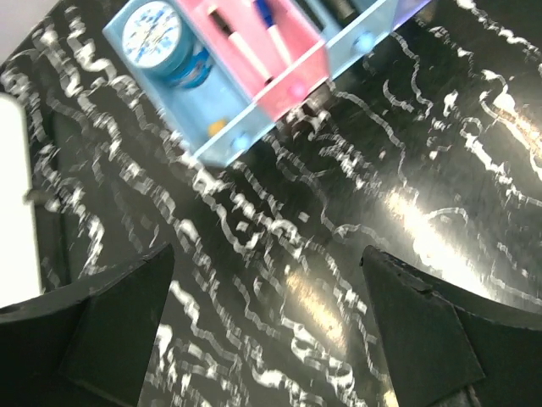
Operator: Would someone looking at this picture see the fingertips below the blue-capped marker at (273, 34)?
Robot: Yes
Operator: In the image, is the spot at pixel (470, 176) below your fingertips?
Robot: No
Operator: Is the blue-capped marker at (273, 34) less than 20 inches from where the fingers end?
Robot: Yes
